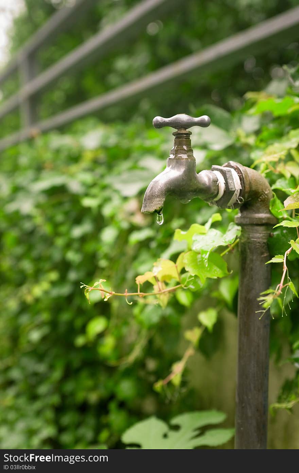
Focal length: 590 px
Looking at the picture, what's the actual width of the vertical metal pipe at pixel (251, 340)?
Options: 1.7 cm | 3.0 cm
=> 3.0 cm
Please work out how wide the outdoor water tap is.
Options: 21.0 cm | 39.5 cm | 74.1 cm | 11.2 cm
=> 11.2 cm
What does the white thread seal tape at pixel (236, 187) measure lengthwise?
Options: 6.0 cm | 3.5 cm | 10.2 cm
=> 3.5 cm
